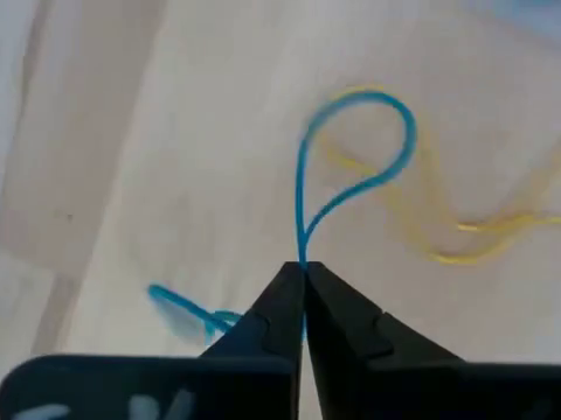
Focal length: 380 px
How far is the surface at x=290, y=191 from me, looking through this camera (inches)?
Approximately 6.1 in.

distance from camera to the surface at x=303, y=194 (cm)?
Approximately 15.6 cm.

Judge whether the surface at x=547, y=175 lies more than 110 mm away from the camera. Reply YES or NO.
YES.

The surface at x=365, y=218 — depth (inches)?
Approximately 6.1 in.

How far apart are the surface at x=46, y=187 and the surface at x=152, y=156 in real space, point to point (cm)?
Approximately 5.1 cm.

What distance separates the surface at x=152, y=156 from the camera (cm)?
Approximately 15.6 cm.

